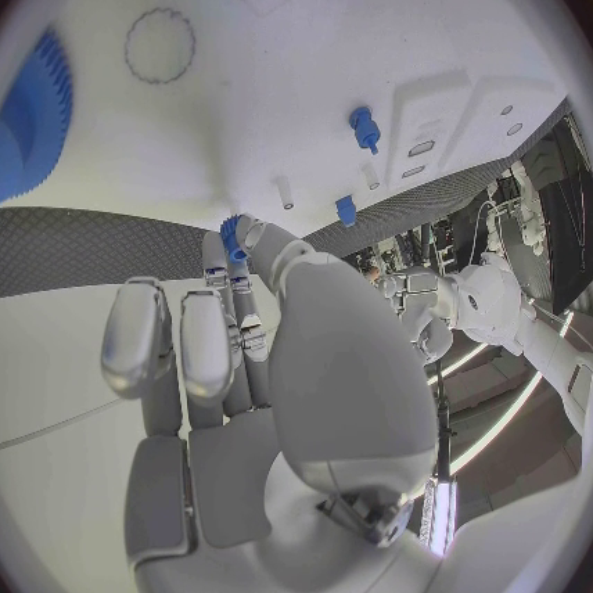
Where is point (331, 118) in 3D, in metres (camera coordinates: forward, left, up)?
(0.087, -0.021, 0.081)

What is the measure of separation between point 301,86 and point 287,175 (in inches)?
2.51

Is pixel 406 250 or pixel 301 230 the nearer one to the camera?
pixel 301 230

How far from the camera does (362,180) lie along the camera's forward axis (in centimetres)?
16.7

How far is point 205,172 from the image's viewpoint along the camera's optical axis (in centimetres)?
9.3

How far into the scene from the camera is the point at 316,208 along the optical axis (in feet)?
0.654

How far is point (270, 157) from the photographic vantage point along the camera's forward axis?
103 mm

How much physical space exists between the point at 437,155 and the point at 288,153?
0.148m

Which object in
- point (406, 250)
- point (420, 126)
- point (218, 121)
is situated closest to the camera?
point (218, 121)

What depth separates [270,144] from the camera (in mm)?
94

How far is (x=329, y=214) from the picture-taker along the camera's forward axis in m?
0.224

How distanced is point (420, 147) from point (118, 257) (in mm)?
278

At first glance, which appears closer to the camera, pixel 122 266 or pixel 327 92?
pixel 327 92

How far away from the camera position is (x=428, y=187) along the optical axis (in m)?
0.237

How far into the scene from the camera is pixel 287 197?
0.128 m

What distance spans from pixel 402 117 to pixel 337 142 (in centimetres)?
4.5

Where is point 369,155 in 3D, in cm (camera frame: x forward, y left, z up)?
(13.0, -6.0, 9.1)

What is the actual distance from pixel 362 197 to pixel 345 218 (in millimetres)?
40

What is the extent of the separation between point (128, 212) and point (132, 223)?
0.079ft

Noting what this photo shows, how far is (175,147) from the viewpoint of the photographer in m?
0.068

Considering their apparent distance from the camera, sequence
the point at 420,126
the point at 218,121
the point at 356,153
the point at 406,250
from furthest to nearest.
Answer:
1. the point at 406,250
2. the point at 356,153
3. the point at 420,126
4. the point at 218,121

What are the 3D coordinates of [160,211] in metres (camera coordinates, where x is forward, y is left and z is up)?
(0.103, 0.093, 0.048)

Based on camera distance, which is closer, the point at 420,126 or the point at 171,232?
the point at 420,126
